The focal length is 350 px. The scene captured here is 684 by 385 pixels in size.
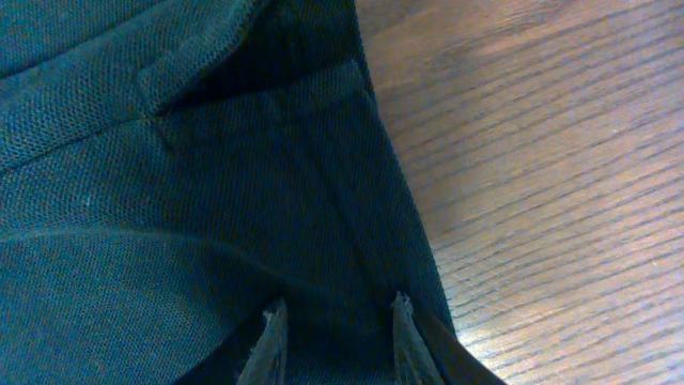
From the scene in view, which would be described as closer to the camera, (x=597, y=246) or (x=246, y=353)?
(x=246, y=353)

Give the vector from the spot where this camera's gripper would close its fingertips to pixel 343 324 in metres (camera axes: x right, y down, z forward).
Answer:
(0.002, 0.002, 0.001)

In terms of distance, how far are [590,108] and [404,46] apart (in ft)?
0.173

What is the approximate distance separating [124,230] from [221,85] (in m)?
0.045

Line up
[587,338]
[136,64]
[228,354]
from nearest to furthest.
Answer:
[228,354] < [136,64] < [587,338]

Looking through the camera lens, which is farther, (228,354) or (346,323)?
(346,323)

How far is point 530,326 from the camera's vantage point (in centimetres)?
10.3

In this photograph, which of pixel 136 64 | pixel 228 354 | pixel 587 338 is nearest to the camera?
pixel 228 354

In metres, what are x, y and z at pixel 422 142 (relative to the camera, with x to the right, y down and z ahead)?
(0.022, -0.013, 0.092)

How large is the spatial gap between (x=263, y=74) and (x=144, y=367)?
88mm

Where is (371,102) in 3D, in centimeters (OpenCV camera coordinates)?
(0.8, -2.2, 8.8)

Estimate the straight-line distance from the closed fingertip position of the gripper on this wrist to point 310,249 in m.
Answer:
0.021

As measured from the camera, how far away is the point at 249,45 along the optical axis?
83 mm

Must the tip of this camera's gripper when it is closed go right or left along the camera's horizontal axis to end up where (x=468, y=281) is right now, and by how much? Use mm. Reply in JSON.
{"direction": "right", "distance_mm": 38}

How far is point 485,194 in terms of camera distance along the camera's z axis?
9.5 cm

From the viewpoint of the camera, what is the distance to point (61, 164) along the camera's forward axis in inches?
3.36

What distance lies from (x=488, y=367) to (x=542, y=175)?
6.0 centimetres

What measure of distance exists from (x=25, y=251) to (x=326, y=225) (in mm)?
80

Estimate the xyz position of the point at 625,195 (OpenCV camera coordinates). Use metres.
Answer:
(0.080, 0.001, 0.096)

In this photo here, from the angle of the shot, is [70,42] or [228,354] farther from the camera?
[70,42]

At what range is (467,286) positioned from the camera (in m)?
0.100

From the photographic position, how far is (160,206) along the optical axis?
88 mm

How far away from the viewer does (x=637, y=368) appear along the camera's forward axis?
10.6cm

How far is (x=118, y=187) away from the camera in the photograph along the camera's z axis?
0.086 m

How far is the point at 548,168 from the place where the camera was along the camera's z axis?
0.309 feet

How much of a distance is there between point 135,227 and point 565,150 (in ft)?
0.380
